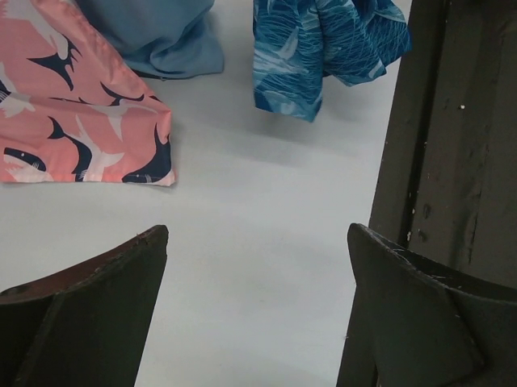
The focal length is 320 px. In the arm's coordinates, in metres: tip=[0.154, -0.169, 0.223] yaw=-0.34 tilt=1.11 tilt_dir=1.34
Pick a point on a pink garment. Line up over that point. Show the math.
Pink garment: pixel (81, 120)
Going straight down, the gripper lands at: (303, 252)
Error right in the image: about -0.284 m
Error up in the image: about 0.177 m
Image right, in the arm's axes = (cos(yaw), sin(yaw)) = (cos(-0.34), sin(-0.34)) = (0.943, -0.333)
Image up, in the arm's axes = (-sin(yaw), cos(yaw)) = (0.333, 0.943)
Move = error right * image right + error up * image up = -0.284 * (0.943, -0.333) + 0.177 * (0.333, 0.943) = (-0.209, 0.261) m
New position = tip + move = (0.154, -0.169) + (-0.209, 0.261) = (-0.055, 0.092) m
Distance to move = sqrt((-0.209)^2 + 0.261^2) = 0.334 m
Lined up before moving (within 0.02 m)? 0.334 >= 0.02, so no
